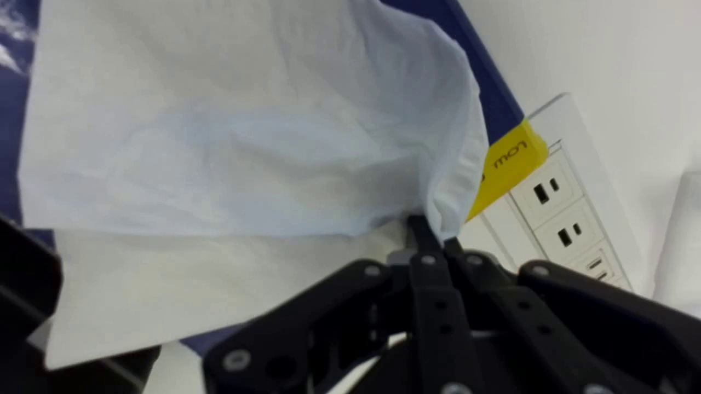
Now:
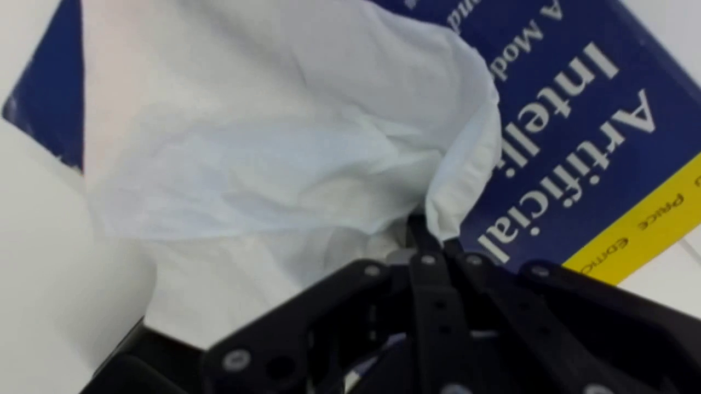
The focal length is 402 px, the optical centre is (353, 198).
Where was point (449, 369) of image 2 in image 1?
on the gripper
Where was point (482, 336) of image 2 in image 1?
on the gripper
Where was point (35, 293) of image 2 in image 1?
out of view
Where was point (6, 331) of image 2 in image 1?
out of view
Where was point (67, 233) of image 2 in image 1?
out of view
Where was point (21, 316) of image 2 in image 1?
out of view
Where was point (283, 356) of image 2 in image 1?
on the gripper
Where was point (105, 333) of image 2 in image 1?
out of view
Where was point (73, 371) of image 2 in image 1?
out of view
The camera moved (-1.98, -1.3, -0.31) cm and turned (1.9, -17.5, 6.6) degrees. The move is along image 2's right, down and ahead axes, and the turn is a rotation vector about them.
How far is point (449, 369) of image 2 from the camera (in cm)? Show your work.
Match in image 1: it moves with the camera, so can't triangulate
Depth by eye ≈ 7.4 cm
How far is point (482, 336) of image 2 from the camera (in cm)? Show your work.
Match in image 1: it moves with the camera, so can't triangulate
Depth by eye ≈ 9.6 cm
